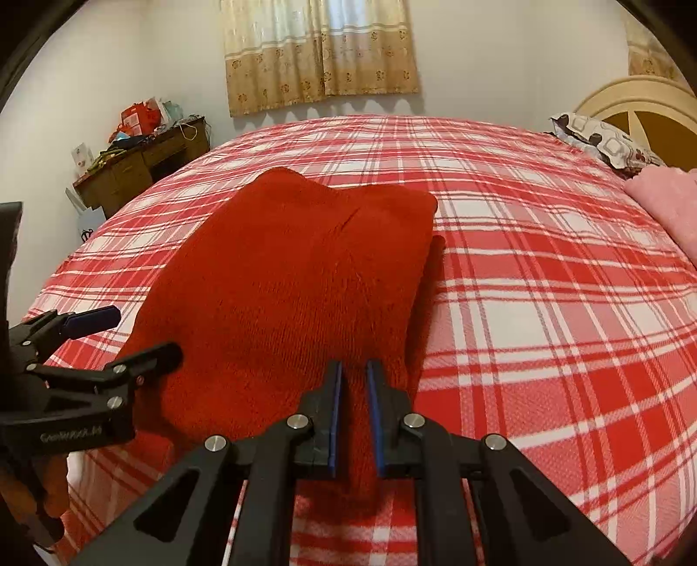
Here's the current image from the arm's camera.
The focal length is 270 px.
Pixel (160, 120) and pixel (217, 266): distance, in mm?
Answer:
Around 2561 mm, point to point.
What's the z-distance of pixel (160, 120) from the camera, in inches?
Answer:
Maybe 58.3 in.
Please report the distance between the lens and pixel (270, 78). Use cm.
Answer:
That's 145.3 cm.
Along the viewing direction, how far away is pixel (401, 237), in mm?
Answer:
Depth: 159 mm.
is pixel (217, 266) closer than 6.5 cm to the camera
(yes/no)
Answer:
No
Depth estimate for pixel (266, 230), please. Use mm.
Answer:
Looks like 185 mm.
